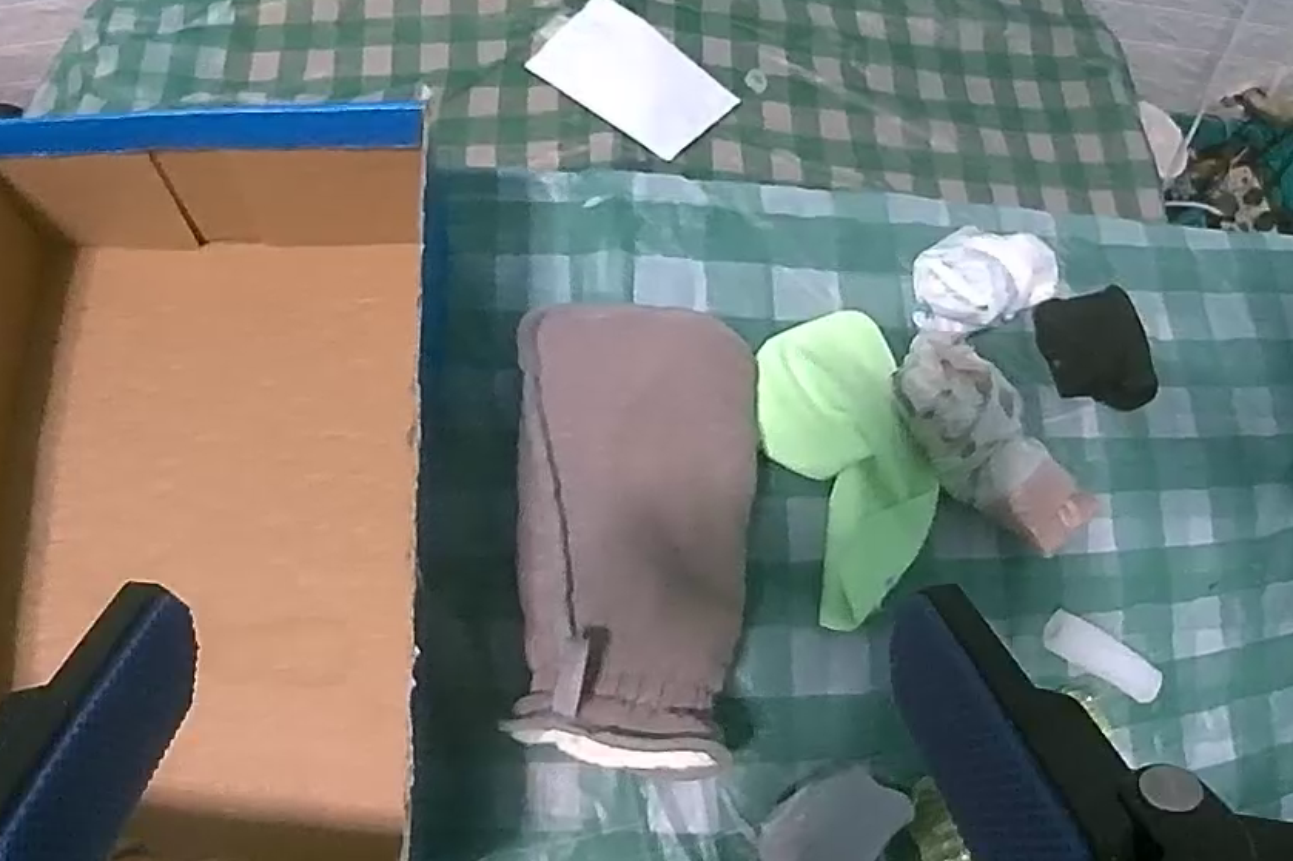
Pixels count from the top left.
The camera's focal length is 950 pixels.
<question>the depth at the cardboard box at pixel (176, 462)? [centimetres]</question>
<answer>Roughly 40.8 centimetres from the viewpoint.</answer>
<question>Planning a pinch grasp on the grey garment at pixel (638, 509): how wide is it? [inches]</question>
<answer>3.6 inches</answer>
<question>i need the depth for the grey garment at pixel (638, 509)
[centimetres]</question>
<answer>36.8 centimetres, roughly.</answer>
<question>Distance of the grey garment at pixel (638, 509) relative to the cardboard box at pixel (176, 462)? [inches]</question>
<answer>Best guess: 8.2 inches.</answer>
